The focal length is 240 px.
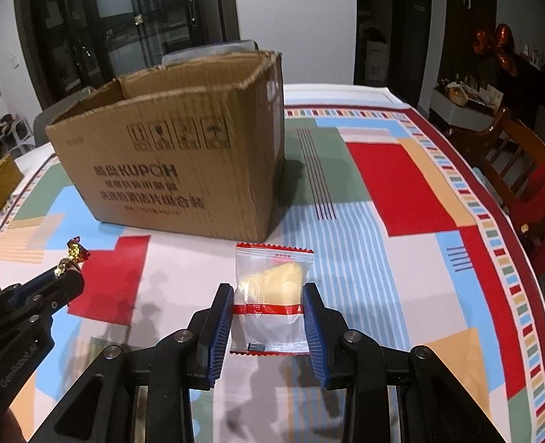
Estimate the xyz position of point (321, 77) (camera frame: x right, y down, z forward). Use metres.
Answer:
(0.268, -0.777, 1.146)

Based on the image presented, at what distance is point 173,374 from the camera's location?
55mm

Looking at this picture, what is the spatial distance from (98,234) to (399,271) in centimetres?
35.1

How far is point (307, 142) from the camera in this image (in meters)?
0.359

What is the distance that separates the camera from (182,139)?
0.154 metres

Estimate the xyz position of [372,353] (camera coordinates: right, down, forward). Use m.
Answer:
(0.032, 0.041, 0.064)

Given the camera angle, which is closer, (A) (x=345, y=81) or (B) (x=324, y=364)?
(B) (x=324, y=364)

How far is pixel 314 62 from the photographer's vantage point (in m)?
1.080

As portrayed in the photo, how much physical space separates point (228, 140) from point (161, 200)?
3.89 inches

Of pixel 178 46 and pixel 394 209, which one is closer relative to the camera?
pixel 394 209

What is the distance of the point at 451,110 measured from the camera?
4.913 ft

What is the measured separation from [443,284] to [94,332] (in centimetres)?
34.7

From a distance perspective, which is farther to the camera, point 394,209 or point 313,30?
point 313,30

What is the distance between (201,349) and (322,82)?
1.390 meters

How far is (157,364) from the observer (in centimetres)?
5.8

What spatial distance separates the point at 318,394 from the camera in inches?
5.72

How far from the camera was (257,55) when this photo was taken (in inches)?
8.79
